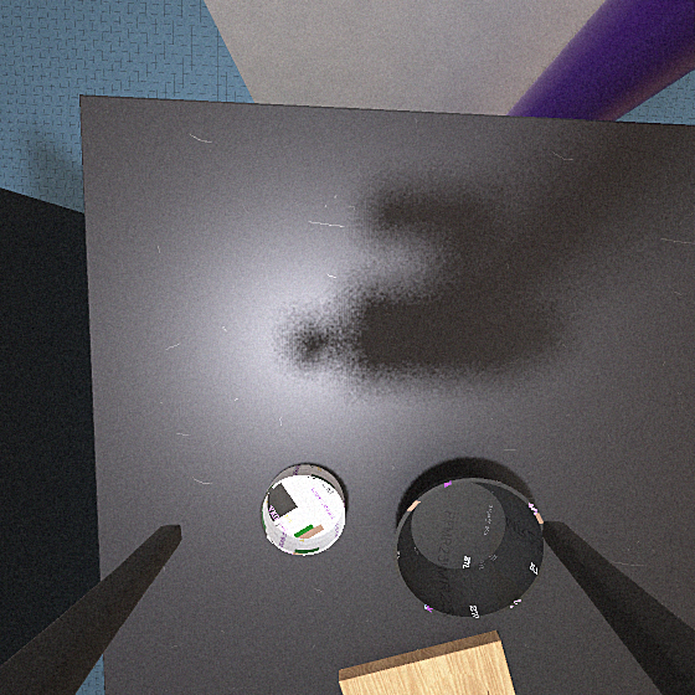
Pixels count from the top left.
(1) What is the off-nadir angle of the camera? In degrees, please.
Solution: 8
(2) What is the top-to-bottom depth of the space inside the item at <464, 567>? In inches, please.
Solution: 1
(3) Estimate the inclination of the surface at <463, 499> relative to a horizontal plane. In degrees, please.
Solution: 0
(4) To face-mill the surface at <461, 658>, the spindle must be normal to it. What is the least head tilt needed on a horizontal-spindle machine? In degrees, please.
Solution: 89
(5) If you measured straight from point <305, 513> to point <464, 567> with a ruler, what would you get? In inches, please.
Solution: 5
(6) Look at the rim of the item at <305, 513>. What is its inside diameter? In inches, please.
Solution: 2
